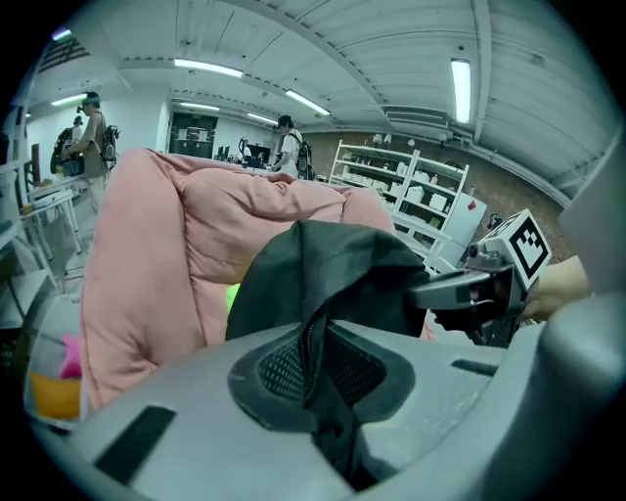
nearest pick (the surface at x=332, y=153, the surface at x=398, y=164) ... The surface at x=398, y=164
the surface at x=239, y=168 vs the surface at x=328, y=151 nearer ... The surface at x=239, y=168
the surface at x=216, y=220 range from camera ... 0.7 ft
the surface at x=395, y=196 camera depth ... 9.5 ft
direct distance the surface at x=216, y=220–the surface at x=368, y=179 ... 12.4 ft
